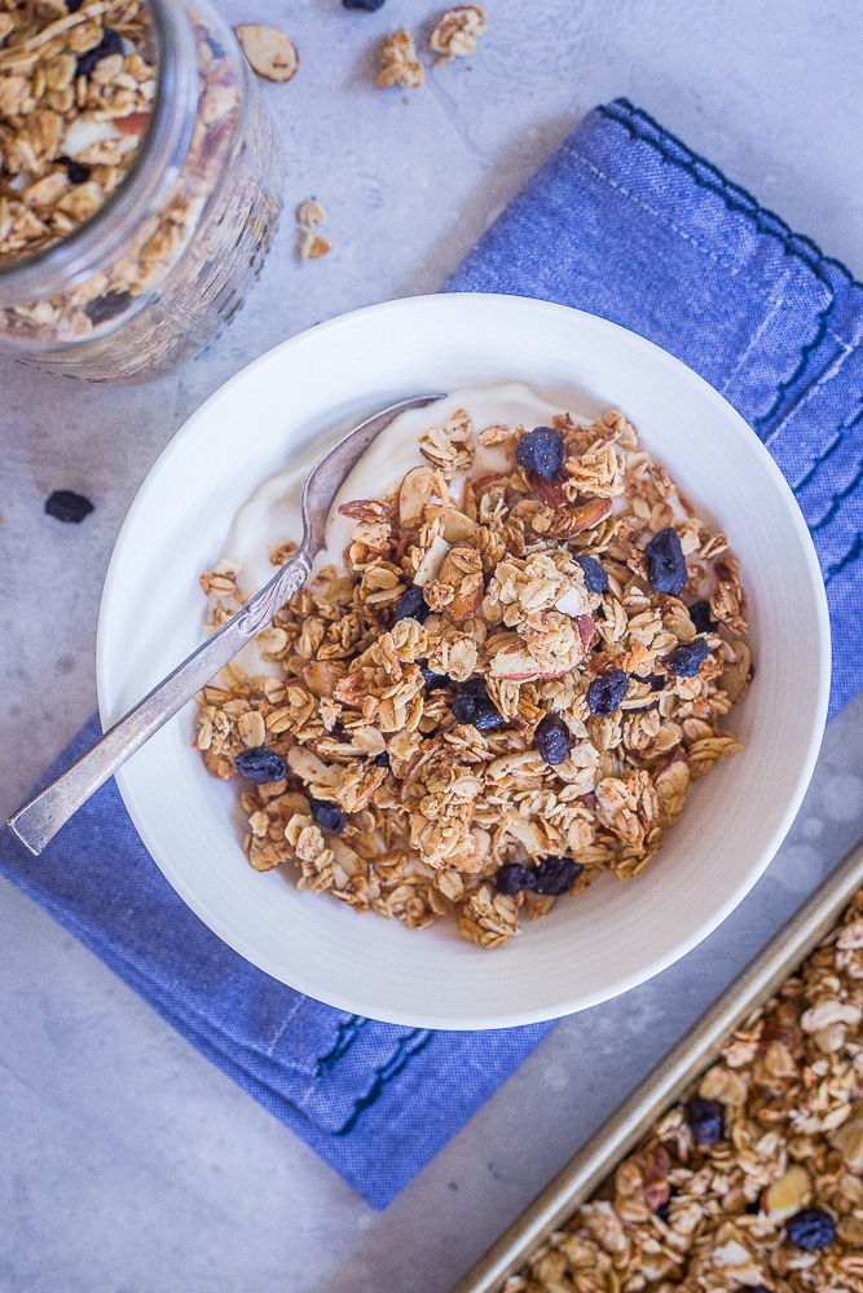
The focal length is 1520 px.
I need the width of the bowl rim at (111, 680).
From the image, the width of the bowl rim at (111, 680) is estimated at 173 mm.

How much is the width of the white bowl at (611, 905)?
The width across the white bowl at (611, 905) works out to 175 mm.

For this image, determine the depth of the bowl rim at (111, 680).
In this image, the depth of the bowl rim at (111, 680) is roughly 359 mm.

